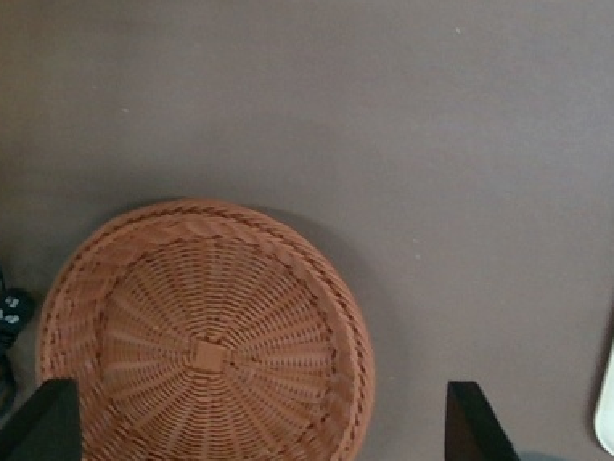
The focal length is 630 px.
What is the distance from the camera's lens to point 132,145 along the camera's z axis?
564 mm

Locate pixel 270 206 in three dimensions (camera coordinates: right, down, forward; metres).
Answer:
(-0.032, -0.022, 0.557)

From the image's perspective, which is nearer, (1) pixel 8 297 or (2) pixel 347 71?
(2) pixel 347 71

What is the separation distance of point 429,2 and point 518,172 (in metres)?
0.16

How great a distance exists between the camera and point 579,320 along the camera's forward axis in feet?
1.78

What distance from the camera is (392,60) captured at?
52.4 centimetres

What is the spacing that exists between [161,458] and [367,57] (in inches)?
16.09

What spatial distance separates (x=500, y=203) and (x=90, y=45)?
38.9cm

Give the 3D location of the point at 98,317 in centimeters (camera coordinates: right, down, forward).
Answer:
(-18.9, 7.8, 57.6)

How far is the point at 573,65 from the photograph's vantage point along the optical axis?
507 millimetres

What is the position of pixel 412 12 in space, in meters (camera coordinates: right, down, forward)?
(0.089, -0.186, 0.516)

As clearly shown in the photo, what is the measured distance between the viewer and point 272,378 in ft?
1.86

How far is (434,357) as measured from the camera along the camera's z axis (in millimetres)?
563

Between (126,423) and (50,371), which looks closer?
(50,371)

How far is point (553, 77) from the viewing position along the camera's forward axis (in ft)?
1.68

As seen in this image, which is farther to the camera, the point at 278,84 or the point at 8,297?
the point at 8,297

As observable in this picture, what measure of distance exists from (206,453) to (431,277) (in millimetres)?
262

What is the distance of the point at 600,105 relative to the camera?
1.673 feet

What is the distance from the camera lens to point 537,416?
56.1cm

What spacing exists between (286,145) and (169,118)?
4.30 inches

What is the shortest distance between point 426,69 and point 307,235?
0.581 ft
